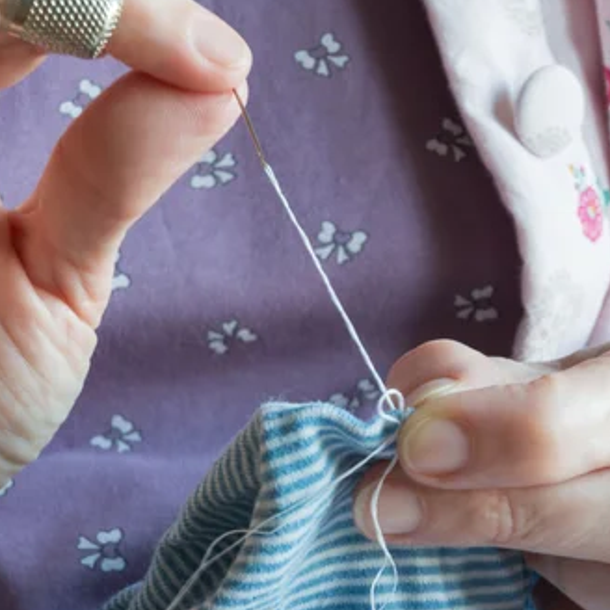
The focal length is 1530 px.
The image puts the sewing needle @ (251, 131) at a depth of 25cm.
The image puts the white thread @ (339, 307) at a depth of 26cm.
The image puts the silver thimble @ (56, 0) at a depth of 23cm.
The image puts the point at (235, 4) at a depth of 34cm.
